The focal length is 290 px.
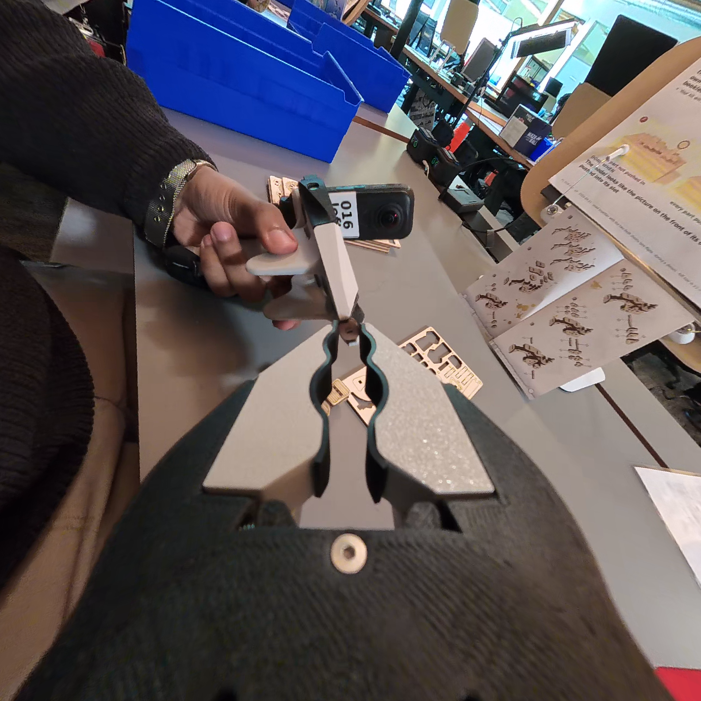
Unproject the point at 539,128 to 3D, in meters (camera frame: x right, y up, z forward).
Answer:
(1.071, 1.255, 1.664)

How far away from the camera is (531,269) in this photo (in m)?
0.378

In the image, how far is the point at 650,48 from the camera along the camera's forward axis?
3.921ft

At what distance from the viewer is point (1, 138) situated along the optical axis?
19.8cm

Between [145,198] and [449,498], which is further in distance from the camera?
[145,198]

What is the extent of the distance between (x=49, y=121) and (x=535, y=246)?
0.473m

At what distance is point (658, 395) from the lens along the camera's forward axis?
2382mm

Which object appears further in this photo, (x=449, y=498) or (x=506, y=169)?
(x=506, y=169)

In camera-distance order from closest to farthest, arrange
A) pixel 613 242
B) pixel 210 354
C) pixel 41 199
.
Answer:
pixel 210 354 → pixel 613 242 → pixel 41 199

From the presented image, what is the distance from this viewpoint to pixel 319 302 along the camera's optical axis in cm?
19.9

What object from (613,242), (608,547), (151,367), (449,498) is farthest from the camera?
(613,242)

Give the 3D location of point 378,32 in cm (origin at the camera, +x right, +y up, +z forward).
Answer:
(30.1, 347.8, 321.4)

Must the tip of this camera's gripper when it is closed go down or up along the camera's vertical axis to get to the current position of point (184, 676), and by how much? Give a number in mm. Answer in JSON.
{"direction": "down", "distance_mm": 57}

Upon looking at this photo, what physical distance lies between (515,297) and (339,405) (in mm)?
292

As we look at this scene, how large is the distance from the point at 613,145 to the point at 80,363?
0.586m

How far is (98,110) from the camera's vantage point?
198 mm

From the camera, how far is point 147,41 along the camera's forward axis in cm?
33.4

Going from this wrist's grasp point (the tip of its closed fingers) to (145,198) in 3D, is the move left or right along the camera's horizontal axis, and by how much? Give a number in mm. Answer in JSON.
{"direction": "left", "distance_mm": 147}

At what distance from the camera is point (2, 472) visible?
14.2 centimetres

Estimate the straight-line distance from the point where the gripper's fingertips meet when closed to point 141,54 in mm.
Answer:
451

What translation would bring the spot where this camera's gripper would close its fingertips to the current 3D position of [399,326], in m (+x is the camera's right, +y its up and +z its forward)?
(0.057, 0.014, 0.189)

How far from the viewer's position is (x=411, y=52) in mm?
2321

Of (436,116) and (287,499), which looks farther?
(436,116)

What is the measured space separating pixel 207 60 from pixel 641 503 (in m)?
0.737

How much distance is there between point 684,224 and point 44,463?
0.581 m

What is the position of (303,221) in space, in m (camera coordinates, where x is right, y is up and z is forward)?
(-0.033, 0.091, 0.207)

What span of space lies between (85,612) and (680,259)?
490mm
